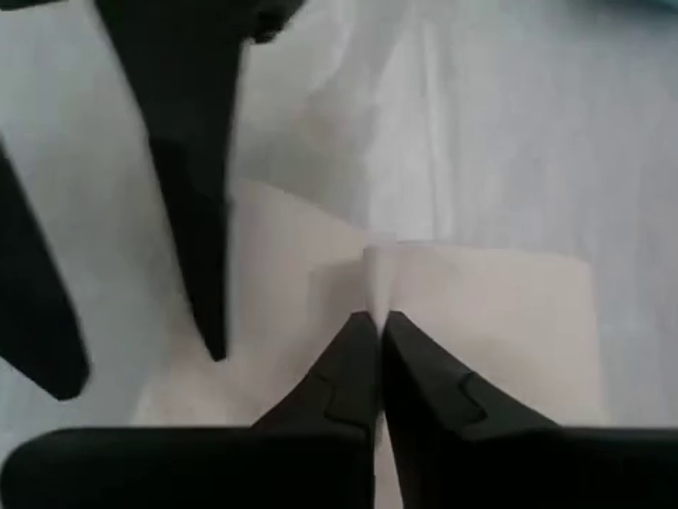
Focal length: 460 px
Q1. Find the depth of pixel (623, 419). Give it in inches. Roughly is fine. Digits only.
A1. 6

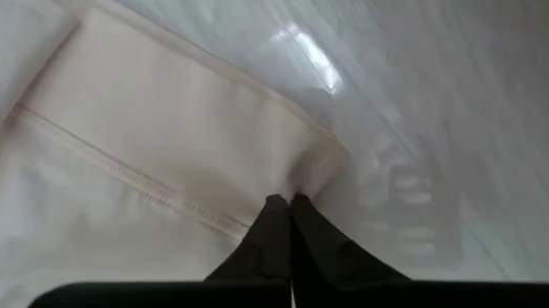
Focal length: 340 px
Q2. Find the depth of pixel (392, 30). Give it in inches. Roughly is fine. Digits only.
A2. 4

